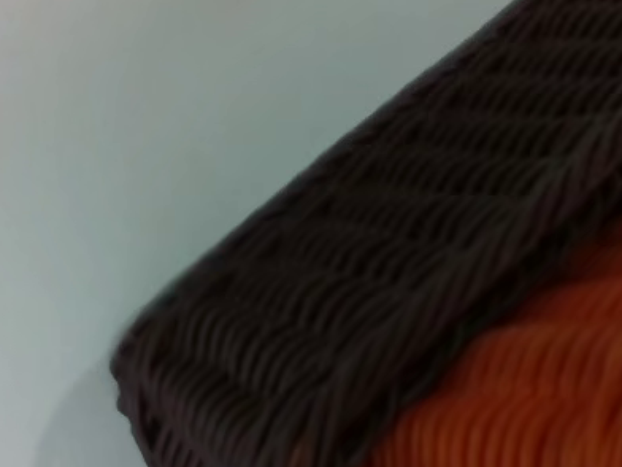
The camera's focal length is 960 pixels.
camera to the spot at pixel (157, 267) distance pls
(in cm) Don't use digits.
twenty-eight centimetres
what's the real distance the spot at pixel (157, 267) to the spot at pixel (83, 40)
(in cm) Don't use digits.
seven centimetres
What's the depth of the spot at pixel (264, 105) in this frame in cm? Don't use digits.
thirty centimetres
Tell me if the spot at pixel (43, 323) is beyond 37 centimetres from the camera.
no
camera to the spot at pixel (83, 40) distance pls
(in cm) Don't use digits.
twenty-five centimetres
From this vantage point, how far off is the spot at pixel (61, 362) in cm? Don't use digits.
twenty-six centimetres
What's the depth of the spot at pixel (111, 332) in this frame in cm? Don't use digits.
twenty-seven centimetres
